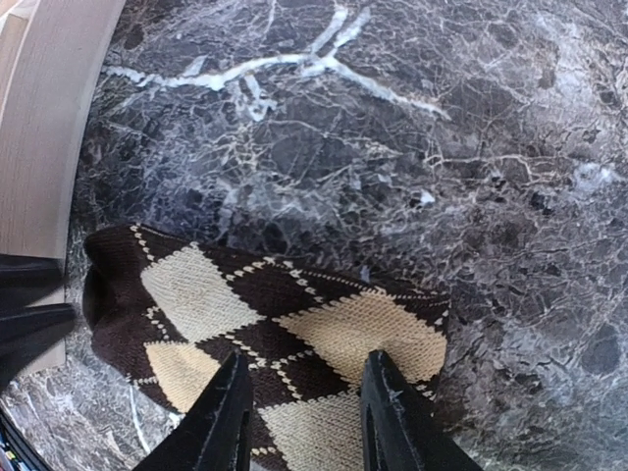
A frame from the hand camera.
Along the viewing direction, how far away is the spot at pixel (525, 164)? The z-distance from the camera to the spot at pixel (525, 164) is 8.4 centimeters.
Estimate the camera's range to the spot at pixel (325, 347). The distance from the camera to the spot at pixel (325, 347) is 9.7 centimeters.
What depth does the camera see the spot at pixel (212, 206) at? Seen from the camera, the spot at pixel (212, 206) lies at a depth of 12.5 centimeters.
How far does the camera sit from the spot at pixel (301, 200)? Relative to the camera, the spot at pixel (301, 200) sits at a depth of 11.1 centimeters.
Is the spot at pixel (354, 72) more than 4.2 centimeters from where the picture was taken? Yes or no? yes
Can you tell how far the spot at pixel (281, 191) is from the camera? The depth of the spot at pixel (281, 191) is 11.4 centimeters.
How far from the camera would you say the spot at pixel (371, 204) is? From the viewpoint of this photo, the spot at pixel (371, 204) is 10.2 centimeters away.
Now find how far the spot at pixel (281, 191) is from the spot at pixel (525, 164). Between the spot at pixel (525, 164) and the spot at pixel (281, 191), the distance is 8.0 centimeters.
